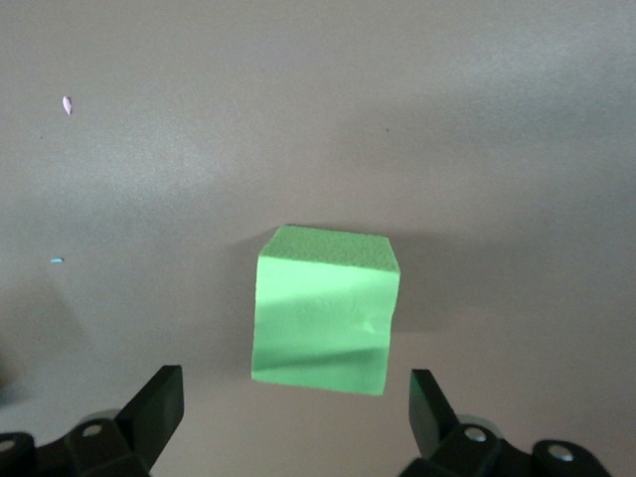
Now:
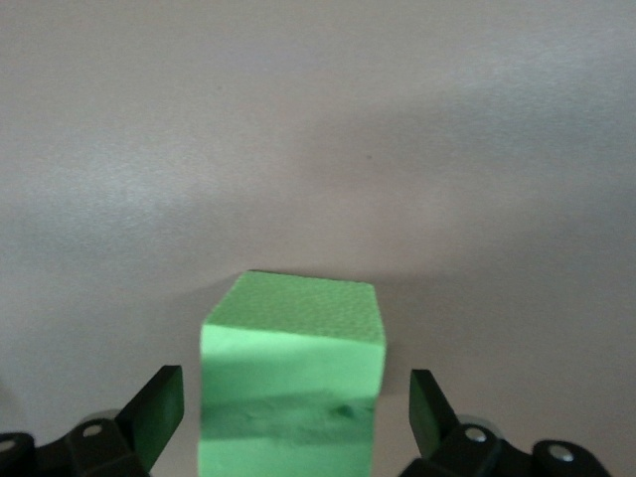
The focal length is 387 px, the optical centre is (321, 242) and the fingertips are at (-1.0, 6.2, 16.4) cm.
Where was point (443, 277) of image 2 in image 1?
[448, 233]
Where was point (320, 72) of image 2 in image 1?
[348, 58]
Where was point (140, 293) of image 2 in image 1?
[193, 244]
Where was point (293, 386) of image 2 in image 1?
[327, 307]
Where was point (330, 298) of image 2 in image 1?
[354, 244]
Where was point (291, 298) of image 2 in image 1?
[323, 243]
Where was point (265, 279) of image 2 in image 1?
[300, 231]
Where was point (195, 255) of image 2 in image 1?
[240, 212]
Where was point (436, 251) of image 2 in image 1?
[442, 210]
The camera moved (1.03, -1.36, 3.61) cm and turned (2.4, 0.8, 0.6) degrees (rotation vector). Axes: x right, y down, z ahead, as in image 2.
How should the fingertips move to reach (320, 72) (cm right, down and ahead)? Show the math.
Match in image 1: (348, 58)
Lens distortion: small, but the parallax is too slight for a reliable depth
Depth ≈ 16.2 cm
Right of the camera = (x − centre x) × depth / focal length = (320 − 321) × 16.2 / 387 = 0.0 cm
Down from the camera = (y − centre y) × depth / focal length = (72 − 242) × 16.2 / 387 = -7.1 cm
From the fingertips = (right, down, depth) − fingertips = (0.0, -7.1, 16.2) − (-1.0, 6.2, 16.4) = (1.0, -13.3, -0.2) cm
Would the fingertips close on that exact spot? no
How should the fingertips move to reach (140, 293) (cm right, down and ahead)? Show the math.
Match in image 1: (193, 244)
Lens distortion: small
Corrected for the turn = (193, 244) rotated by (-2.4, -0.8, -0.6) degrees = (187, 262)
Disparity in x = 187 − 140 = 47 px
Pixels from centre = 187 − 321 = -134 px
Depth = (focal length × move right − pixels from centre × move ahead) / disparity = (387 × 1.03 − (-134) × 3.61) / 47 = (398.61 − (-483.74)) / 47 = 882.35 / 47 = 18.8 cm
Right of the camera = (x − centre x) × depth / focal length = (140 − 321) × 18.8 / 387 = -8.8 cm
Down from the camera = (y − centre y) × depth / focal length = (293 − 242) × 18.8 / 387 = 2.5 cm
From the fingertips = (right, down, depth) − fingertips = (-8.8, 2.5, 18.8) − (-1.0, 6.2, 16.4) = (-7.8, -3.7, 2.4) cm
Would the fingertips close on that exact spot? no
